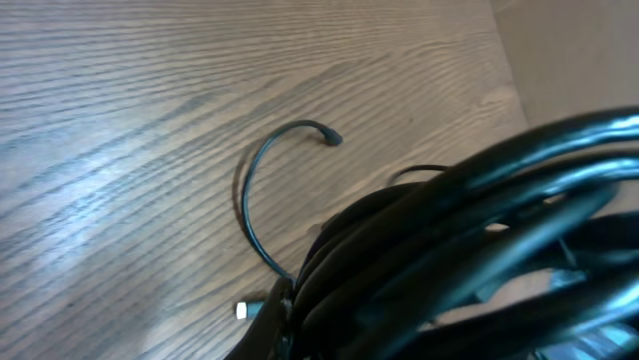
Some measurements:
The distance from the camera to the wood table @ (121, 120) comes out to 19.4 cm.
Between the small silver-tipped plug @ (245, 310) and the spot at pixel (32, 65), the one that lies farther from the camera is the small silver-tipped plug @ (245, 310).
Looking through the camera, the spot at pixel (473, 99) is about 56.8 cm away.
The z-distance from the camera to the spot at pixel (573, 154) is 6.7 cm.
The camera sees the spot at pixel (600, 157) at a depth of 6.5 cm.
